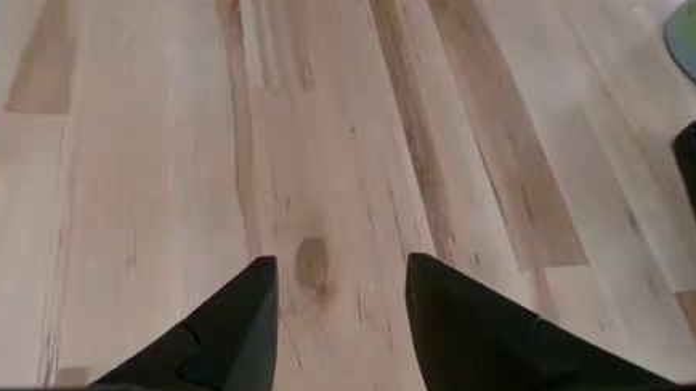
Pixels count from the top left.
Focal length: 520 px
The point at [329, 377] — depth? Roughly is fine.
Around 9 in.
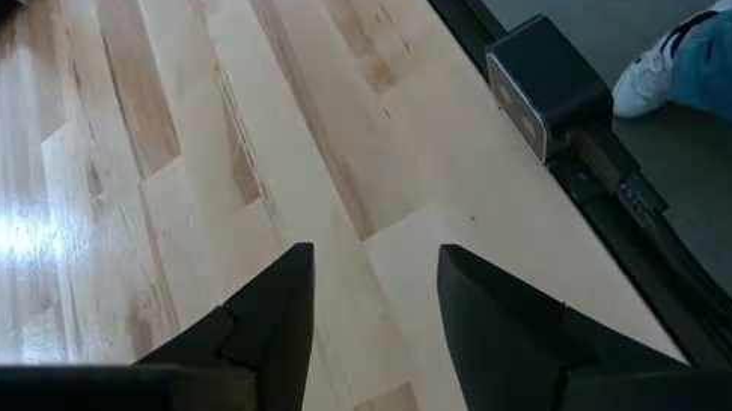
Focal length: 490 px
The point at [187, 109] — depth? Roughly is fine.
Around 13 in.
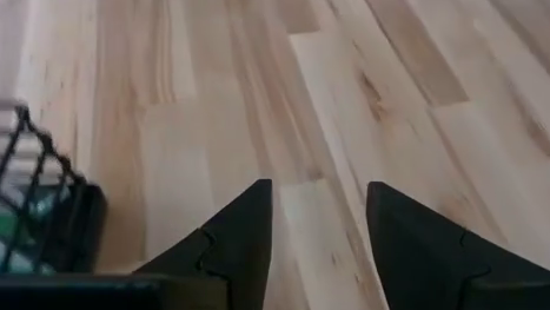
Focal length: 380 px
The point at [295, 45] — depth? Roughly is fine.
Around 13 in.
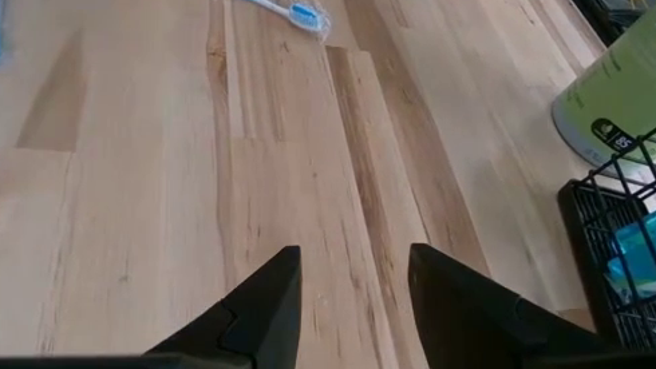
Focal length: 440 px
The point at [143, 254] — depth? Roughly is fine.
Around 9 in.
